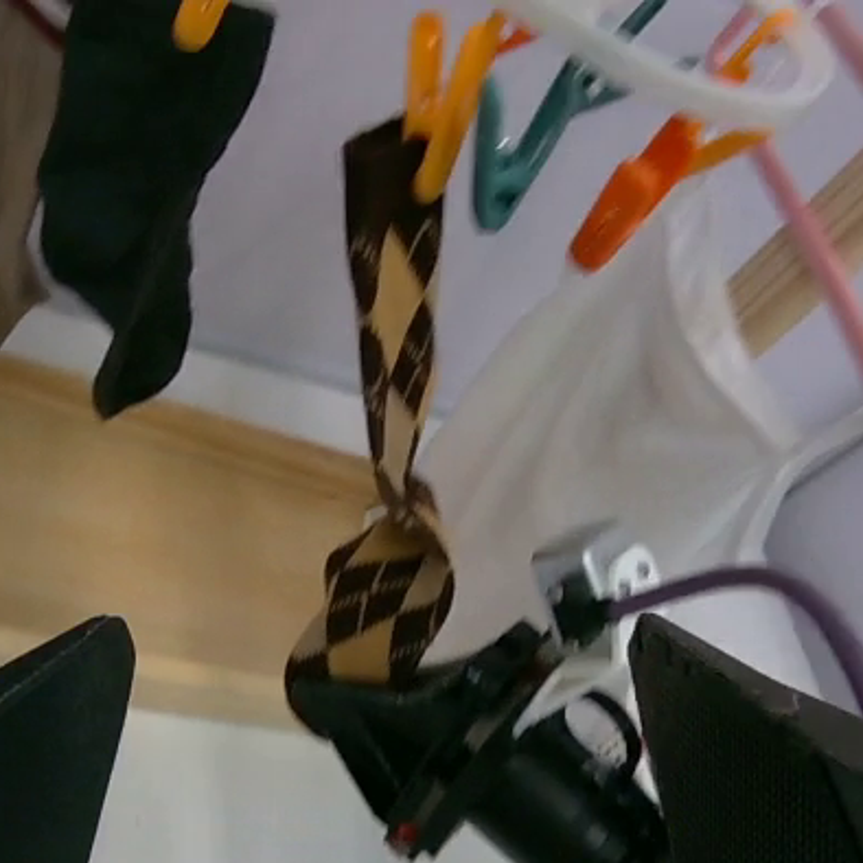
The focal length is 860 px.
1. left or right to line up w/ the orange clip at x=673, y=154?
Right
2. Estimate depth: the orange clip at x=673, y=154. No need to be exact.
About 28 centimeters
